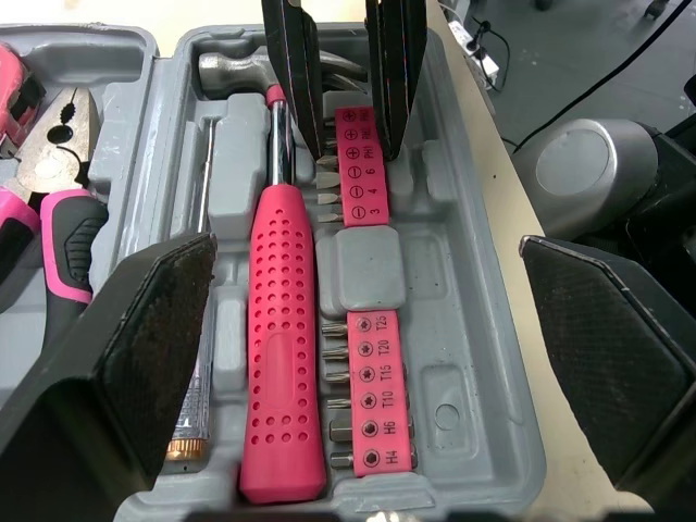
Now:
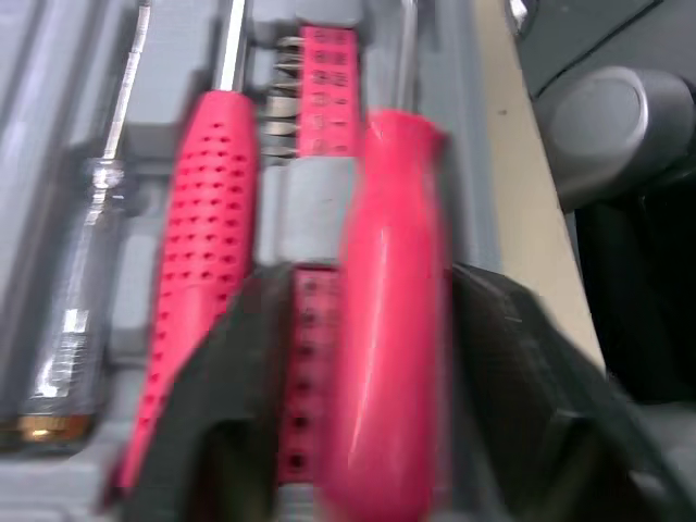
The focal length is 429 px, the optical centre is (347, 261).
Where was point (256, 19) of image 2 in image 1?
[293, 128]
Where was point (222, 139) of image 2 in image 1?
[283, 222]
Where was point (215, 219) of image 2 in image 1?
[286, 282]
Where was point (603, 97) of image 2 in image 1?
[575, 145]
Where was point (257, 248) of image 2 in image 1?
[321, 300]
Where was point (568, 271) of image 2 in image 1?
hidden
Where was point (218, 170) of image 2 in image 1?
[283, 245]
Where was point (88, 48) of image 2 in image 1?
[176, 164]
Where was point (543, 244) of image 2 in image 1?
hidden
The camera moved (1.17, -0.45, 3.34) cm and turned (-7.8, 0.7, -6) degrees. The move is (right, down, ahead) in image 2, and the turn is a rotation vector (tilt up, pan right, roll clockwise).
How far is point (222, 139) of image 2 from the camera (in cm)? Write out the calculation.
Match in image 1: (283, 222)
Lens distortion: small
With the camera's turn undone = (283, 222) rotated by (7.8, -0.7, 6) degrees = (284, 155)
Shift in x = 284 - 222 = 62 px
Pixels from centre = 284 - 347 = -63 px
Depth = (focal length × move right - pixels from centre × move ahead) / shift = (429 × 1.17 - (-63) × 3.34) / 62 = (501.93 - (-210.42)) / 62 = 712.35 / 62 = 11.5 cm
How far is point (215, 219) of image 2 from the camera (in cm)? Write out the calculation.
Match in image 1: (286, 282)
Lens distortion: small
With the camera's turn undone = (286, 282) rotated by (7.8, -0.7, 6) degrees = (282, 217)
Shift in x = 282 - 215 = 67 px
Pixels from centre = 282 - 347 = -65 px
Depth = (focal length × move right - pixels from centre × move ahead) / shift = (429 × 1.17 - (-65) × 3.34) / 67 = (501.93 - (-217.1)) / 67 = 719.03 / 67 = 10.7 cm
